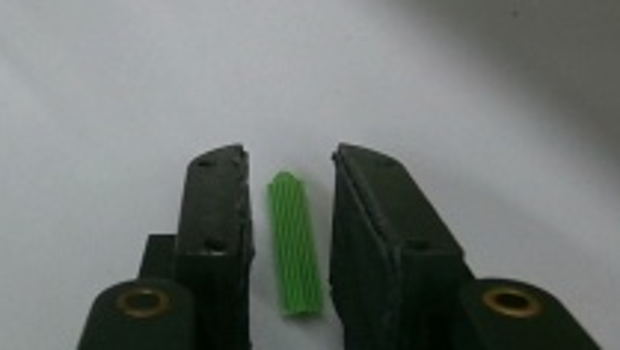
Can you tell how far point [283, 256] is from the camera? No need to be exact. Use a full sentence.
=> The distance between the lens and point [283, 256] is 11 centimetres.
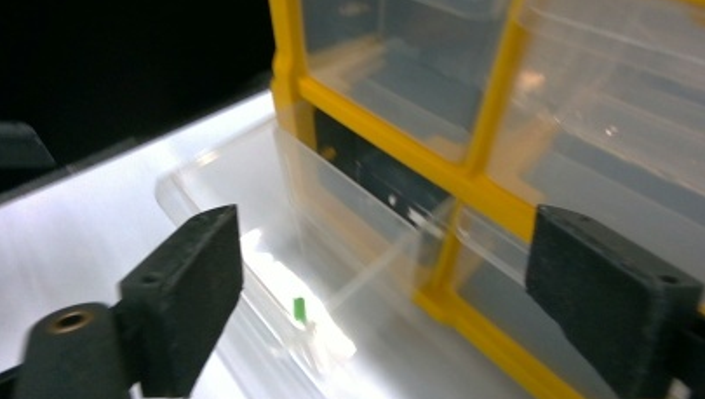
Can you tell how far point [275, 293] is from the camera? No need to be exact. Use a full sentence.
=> The distance between the lens and point [275, 293] is 26 centimetres.
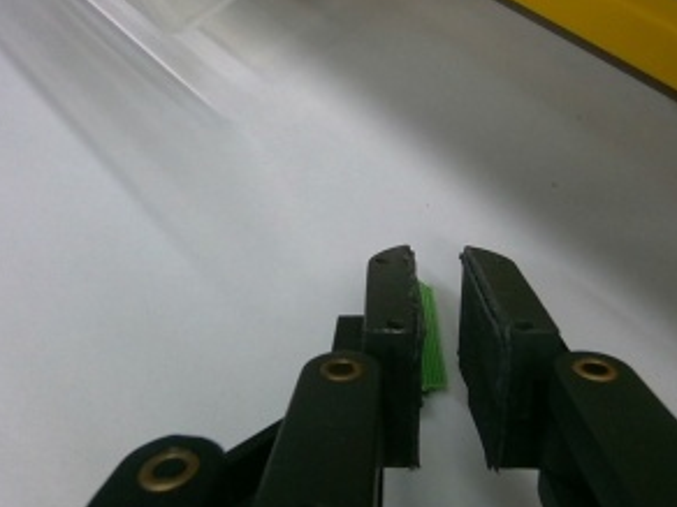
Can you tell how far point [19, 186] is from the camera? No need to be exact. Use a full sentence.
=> The distance between the lens and point [19, 186] is 16 centimetres.
